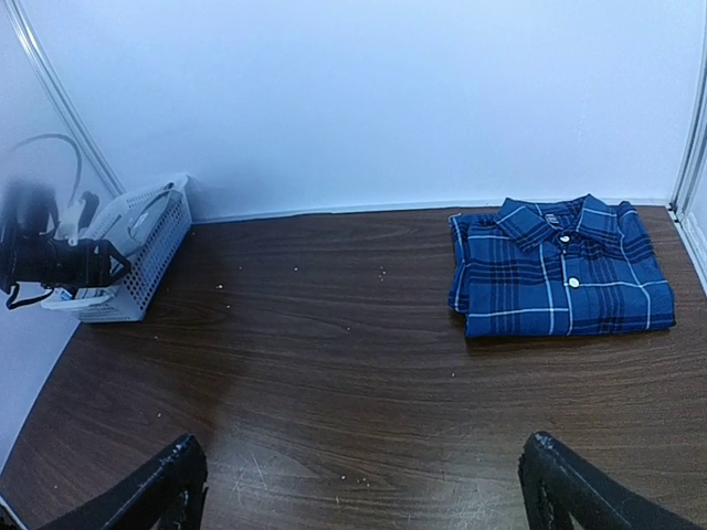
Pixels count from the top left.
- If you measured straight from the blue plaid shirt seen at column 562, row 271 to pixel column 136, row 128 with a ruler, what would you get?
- approx. 80.3 cm
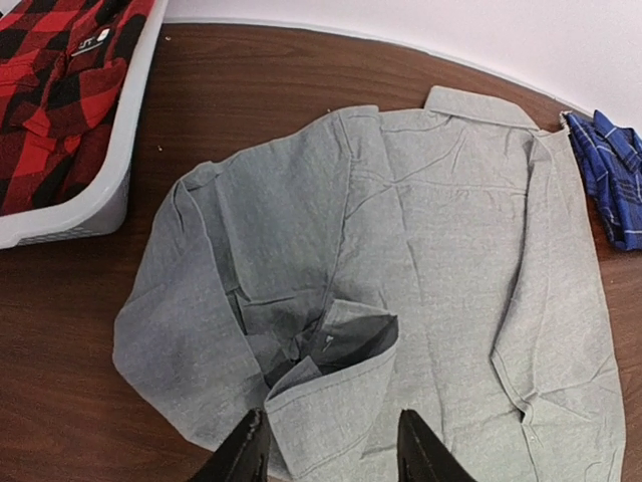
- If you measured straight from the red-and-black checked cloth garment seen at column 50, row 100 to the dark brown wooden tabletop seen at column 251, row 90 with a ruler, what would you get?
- approx. 18.3 cm
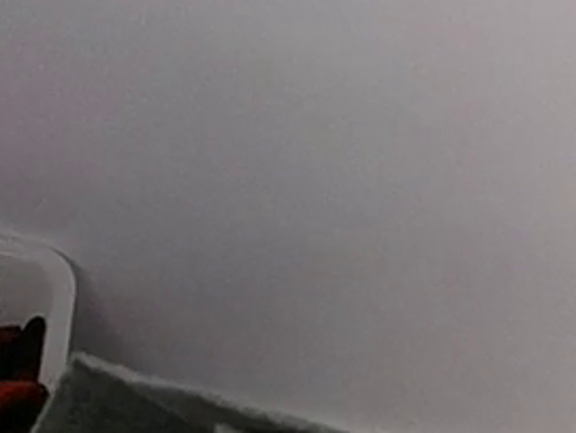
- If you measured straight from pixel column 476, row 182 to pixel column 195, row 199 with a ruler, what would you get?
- approx. 15.8 cm
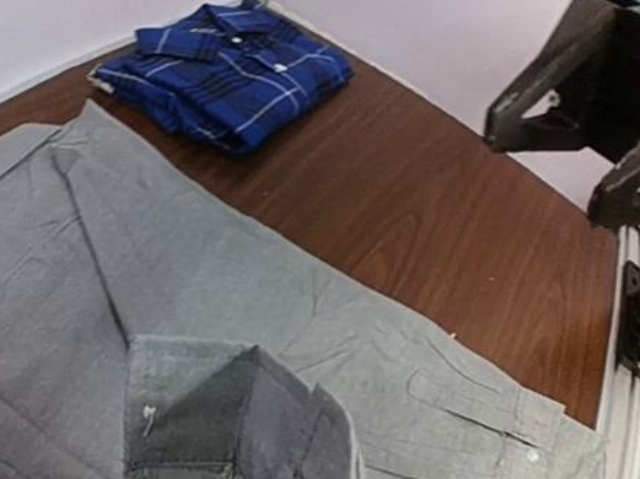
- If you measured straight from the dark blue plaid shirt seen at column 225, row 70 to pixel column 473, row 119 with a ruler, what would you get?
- approx. 38.8 cm
